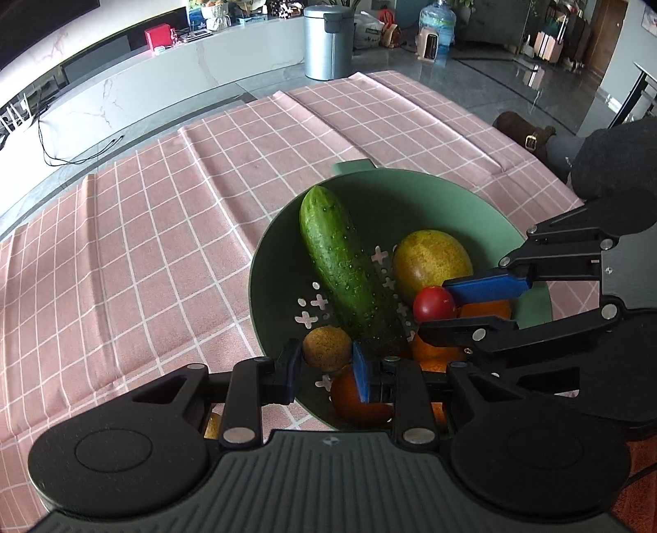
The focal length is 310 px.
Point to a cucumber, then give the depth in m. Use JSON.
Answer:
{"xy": [341, 258], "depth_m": 0.189}

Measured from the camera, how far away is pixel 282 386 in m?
0.10

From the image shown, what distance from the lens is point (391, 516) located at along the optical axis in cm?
3.8

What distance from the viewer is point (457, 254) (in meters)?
0.21

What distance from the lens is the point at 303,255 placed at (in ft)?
0.73

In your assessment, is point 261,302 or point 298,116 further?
point 298,116

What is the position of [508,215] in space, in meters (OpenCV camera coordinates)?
(0.212, -0.070, 0.315)

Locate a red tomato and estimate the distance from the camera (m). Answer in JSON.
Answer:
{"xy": [434, 304], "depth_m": 0.168}

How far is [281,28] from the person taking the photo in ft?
4.08

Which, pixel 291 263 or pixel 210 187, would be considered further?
pixel 210 187

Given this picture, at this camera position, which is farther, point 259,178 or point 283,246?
point 259,178

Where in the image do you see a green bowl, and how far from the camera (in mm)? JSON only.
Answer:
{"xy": [452, 193], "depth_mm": 222}

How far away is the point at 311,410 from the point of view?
0.13 metres

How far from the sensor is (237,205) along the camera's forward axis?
1.021 feet

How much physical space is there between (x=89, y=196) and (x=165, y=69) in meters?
1.25

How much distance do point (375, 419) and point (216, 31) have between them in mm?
1751

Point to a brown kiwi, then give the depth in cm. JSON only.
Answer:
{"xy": [327, 349], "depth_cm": 14.6}

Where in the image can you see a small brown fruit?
(212,424)

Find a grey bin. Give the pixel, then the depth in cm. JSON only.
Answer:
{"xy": [329, 41], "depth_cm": 114.6}

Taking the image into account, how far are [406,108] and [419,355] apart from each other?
0.41 metres

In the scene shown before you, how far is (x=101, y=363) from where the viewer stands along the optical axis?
21.2 cm

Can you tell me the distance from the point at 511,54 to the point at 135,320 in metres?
3.80

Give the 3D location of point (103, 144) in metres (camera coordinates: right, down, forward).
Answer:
(-1.116, -0.642, 1.102)
